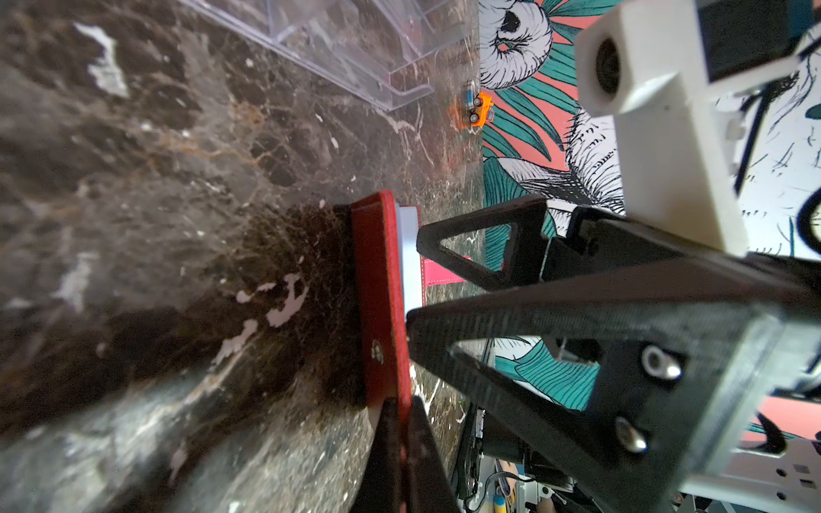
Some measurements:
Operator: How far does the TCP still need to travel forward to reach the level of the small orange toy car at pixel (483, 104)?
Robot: 423 mm
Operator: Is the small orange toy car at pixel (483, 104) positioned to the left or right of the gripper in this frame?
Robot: right
